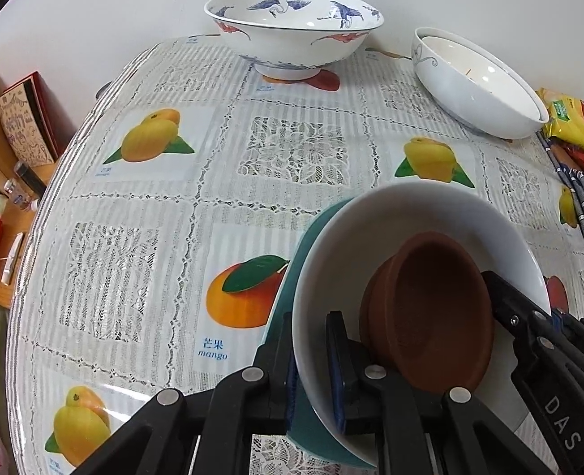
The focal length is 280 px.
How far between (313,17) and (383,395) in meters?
0.377

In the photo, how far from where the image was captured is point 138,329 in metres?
0.143

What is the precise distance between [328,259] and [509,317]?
0.093 m

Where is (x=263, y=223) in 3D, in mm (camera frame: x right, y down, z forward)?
(-19, -9, 178)

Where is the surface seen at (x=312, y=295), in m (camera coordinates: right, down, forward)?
(0.007, 0.020, 0.091)

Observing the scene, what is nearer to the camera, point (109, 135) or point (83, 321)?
point (83, 321)

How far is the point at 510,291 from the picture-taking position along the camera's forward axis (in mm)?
100

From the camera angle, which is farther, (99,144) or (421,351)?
(99,144)

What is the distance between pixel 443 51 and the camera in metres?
0.273

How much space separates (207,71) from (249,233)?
0.698ft

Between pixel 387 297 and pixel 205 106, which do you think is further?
pixel 205 106

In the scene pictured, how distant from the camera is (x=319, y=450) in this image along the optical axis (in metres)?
0.089

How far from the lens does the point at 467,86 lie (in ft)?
0.632

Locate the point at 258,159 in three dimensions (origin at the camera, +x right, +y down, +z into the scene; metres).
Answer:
(-0.026, -0.058, 0.201)

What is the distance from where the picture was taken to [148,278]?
0.516 feet

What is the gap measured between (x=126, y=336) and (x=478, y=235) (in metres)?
0.207

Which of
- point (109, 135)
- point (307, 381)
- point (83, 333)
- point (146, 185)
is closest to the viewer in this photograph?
point (307, 381)

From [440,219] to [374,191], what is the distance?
1.63 inches

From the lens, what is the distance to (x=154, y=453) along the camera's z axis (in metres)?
0.043

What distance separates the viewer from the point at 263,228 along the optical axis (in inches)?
6.96

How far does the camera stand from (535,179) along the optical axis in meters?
0.234

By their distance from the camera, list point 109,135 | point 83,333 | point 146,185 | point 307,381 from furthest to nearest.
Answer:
point 109,135, point 146,185, point 83,333, point 307,381

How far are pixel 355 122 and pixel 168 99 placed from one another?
0.607 ft
